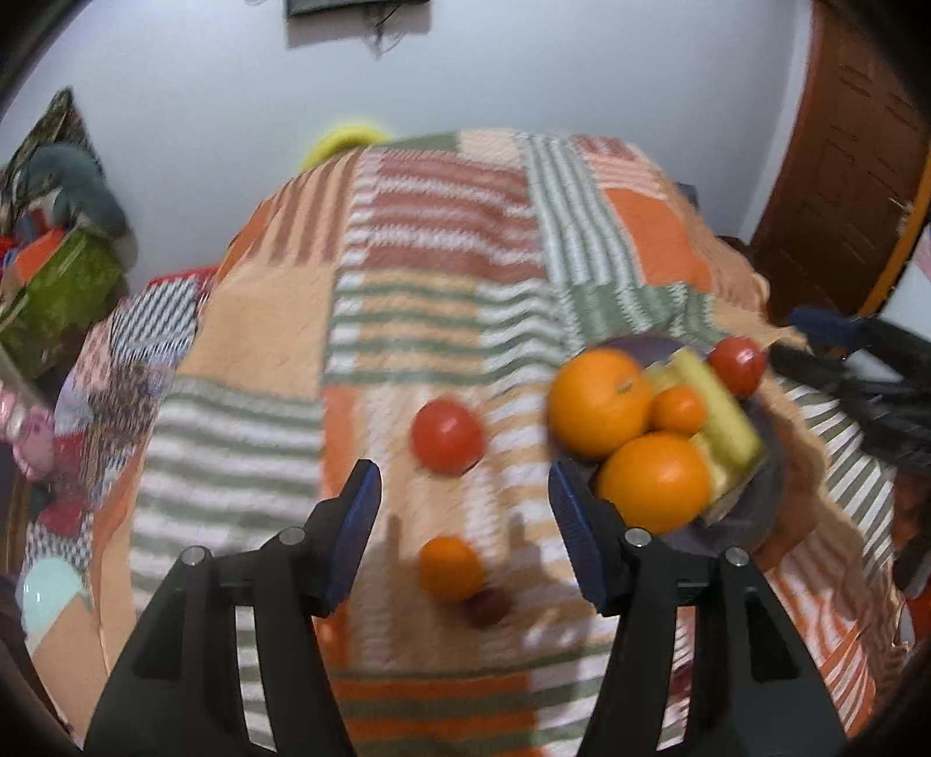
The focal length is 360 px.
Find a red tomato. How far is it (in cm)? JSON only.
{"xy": [448, 437], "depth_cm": 20.3}
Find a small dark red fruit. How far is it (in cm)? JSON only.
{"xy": [487, 606], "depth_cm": 15.7}
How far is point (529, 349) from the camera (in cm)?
26.3
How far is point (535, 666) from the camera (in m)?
0.14
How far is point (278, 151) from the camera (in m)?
0.83
